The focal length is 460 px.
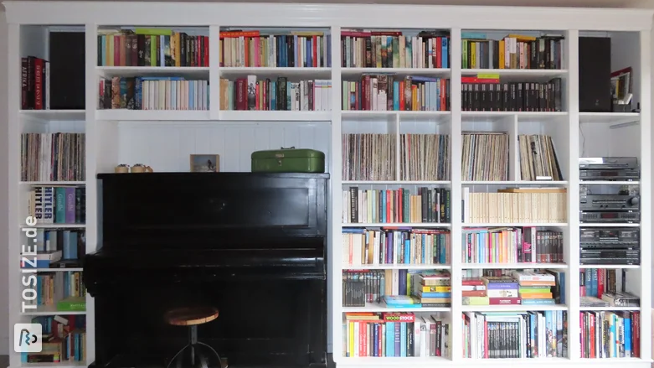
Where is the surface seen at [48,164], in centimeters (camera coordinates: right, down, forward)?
(-180, -12, 300)

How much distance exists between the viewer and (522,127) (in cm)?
334

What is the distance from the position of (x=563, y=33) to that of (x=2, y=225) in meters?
4.15

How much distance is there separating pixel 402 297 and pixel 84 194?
2195mm

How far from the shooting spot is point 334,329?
2977mm

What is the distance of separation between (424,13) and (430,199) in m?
1.20

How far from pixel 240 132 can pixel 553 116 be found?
216 cm

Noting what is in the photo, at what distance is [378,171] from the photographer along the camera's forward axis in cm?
304

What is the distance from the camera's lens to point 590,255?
120 inches

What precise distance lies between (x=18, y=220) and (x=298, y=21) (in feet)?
7.12

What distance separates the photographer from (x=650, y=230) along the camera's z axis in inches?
119

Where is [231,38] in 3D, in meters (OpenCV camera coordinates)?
(-0.62, -0.94, 2.99)

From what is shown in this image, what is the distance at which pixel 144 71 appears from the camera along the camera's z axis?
118 inches

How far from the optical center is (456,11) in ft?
9.73

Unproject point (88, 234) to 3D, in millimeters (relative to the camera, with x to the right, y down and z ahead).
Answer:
(-1504, 317, 2919)

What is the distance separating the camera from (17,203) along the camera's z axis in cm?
291

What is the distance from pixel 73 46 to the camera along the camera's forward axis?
2.98 meters

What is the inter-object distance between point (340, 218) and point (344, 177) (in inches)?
10.7
